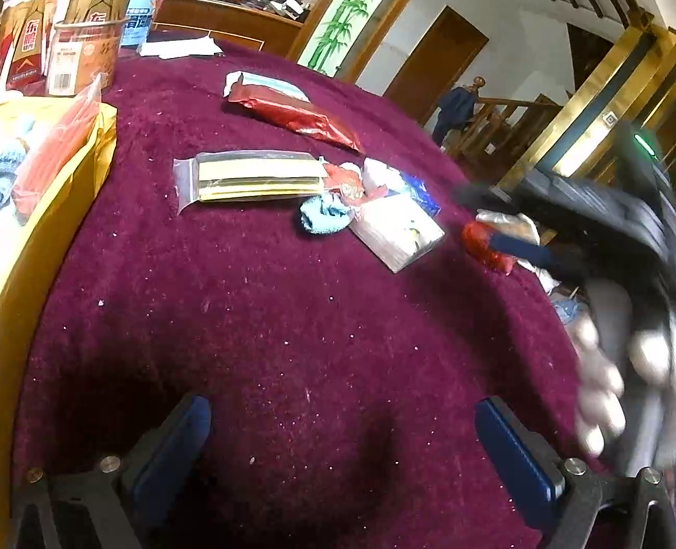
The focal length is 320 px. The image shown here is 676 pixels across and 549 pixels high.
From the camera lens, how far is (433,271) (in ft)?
0.850

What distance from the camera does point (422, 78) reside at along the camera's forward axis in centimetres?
395.3

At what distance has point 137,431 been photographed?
0.088 metres

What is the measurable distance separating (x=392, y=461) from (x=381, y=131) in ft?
1.583

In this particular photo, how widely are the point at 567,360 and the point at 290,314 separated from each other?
324 mm

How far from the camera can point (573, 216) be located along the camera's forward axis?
128 mm

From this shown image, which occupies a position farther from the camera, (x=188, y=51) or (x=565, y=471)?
(x=188, y=51)

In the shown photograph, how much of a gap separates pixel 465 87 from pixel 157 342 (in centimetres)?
352.0

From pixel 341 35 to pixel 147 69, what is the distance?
107.7cm

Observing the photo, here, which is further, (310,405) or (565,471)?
(310,405)

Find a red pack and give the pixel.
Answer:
(53, 154)

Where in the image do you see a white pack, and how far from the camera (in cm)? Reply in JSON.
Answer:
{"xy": [401, 237], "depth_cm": 22.2}

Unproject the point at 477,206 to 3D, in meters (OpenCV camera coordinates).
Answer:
(0.089, -0.045, 0.188)

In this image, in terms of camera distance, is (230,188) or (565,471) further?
(230,188)

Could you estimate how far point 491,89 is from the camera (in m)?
3.842

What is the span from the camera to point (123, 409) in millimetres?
90

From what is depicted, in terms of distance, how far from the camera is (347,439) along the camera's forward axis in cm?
12.7

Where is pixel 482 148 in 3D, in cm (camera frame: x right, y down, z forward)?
(157.9, -142.5, 307.9)

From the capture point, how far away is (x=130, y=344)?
0.108m
